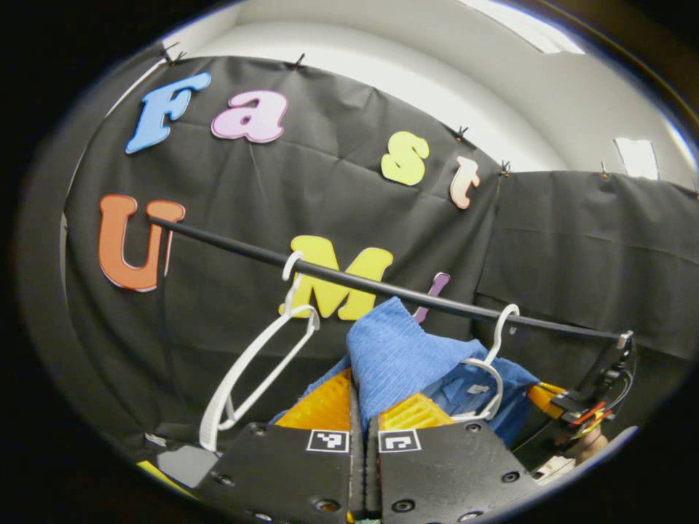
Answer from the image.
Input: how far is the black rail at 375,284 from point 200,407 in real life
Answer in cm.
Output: I'd say 96.0 cm.
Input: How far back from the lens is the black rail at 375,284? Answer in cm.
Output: I'd estimate 23.6 cm.
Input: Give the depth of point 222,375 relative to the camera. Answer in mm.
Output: Depth: 610 mm.
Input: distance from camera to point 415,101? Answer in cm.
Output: The camera is 71.6 cm from point 415,101.
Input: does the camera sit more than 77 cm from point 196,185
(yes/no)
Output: no
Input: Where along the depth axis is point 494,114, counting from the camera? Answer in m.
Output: Close to 0.913 m.
